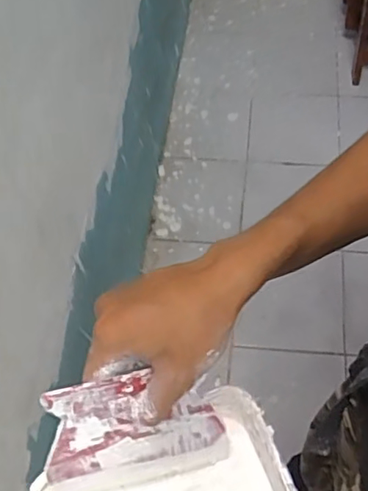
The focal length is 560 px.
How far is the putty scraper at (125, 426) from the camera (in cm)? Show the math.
Opposite edges: (45, 468), (224, 427)
Physical size ≈ 12.3 cm
Size in the image = √((224 − 45)² + (468 − 427)²) = 184 px
Distance = focal length × physical size / size in the image = 560 × 12.3 / 184 = 37.4 cm
